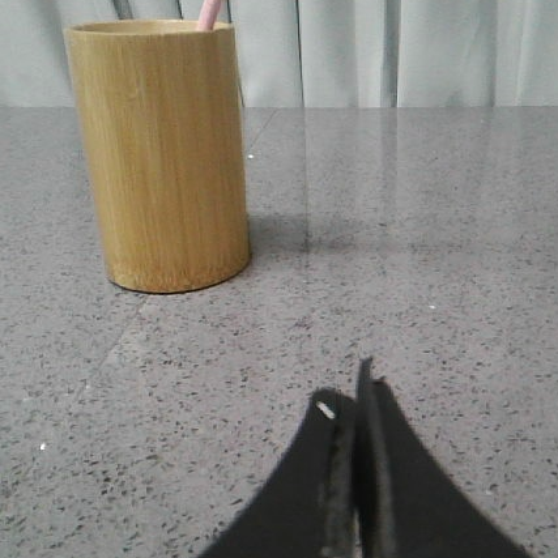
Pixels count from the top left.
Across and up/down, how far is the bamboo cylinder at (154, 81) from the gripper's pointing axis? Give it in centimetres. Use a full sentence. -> The alignment correction needed for the bamboo cylinder at (154, 81) in the tool frame is 9.0 centimetres to the left and 4.3 centimetres up.
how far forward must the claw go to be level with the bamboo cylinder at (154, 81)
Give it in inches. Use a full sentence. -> Along where the gripper points, the separation between its tips and the bamboo cylinder at (154, 81) is 8.2 inches.
